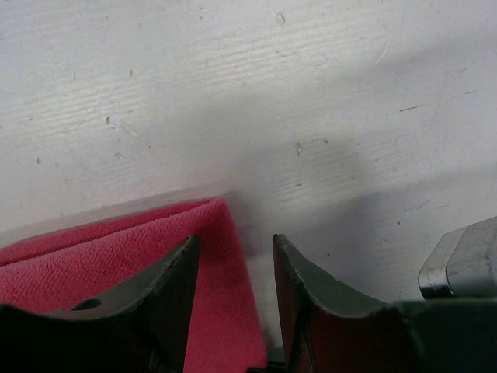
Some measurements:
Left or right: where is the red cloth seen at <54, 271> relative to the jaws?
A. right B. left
B
